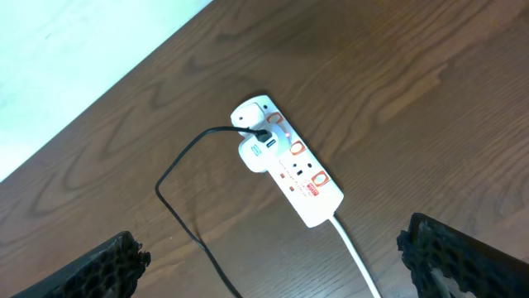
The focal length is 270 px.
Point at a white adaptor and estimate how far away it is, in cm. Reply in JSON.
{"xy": [279, 156], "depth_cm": 36.2}
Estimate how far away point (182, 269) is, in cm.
42.6
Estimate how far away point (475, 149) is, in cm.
34.6
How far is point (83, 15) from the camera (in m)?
0.374
